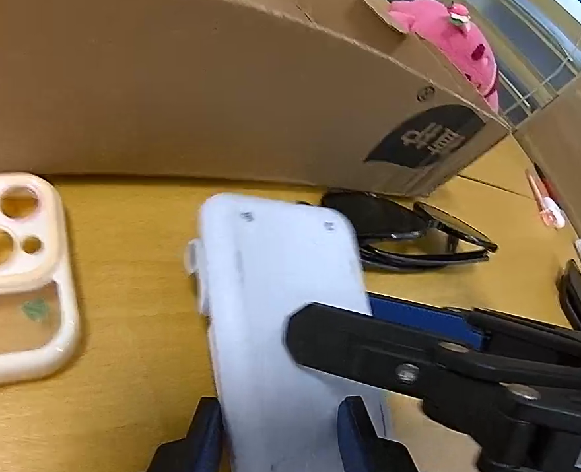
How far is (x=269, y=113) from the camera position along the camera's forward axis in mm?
157

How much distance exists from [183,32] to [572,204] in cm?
80.0

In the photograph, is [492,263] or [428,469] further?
[492,263]

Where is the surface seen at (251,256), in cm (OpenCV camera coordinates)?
(-1.2, 0.6, 12.9)

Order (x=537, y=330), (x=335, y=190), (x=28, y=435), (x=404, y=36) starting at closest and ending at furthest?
(x=28, y=435) → (x=537, y=330) → (x=335, y=190) → (x=404, y=36)

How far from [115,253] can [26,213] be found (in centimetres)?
3.8

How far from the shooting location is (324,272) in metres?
0.14

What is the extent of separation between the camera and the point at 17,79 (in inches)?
3.80

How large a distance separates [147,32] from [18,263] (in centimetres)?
8.0

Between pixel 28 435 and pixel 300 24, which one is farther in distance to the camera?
pixel 300 24

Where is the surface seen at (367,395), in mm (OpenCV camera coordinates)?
(26, 53, 126)

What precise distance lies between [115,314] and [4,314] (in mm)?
39

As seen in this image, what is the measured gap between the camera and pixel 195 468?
0.251 ft

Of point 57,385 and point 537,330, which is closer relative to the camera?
point 57,385

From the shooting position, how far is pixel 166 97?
131 millimetres

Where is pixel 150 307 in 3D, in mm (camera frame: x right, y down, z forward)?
(-49, 24, 135)

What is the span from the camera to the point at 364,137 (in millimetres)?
192

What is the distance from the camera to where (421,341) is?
9.9cm

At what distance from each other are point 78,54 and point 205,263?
3.07 inches

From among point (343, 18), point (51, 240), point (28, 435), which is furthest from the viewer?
point (343, 18)

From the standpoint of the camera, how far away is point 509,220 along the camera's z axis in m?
0.40

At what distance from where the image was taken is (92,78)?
111mm

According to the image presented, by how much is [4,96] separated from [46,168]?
1.52 inches
